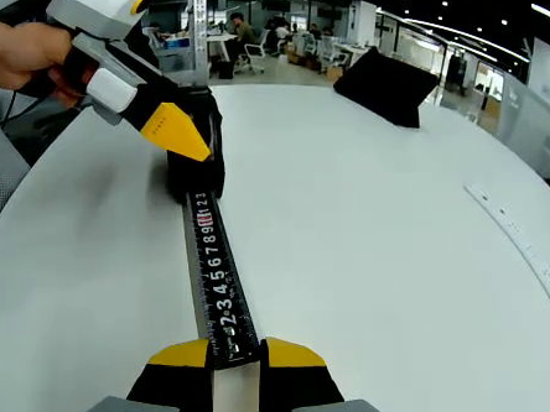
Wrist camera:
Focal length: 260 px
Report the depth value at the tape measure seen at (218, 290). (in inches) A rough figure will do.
Roughly 5 inches.
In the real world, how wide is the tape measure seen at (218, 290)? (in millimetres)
Roughly 25 millimetres.
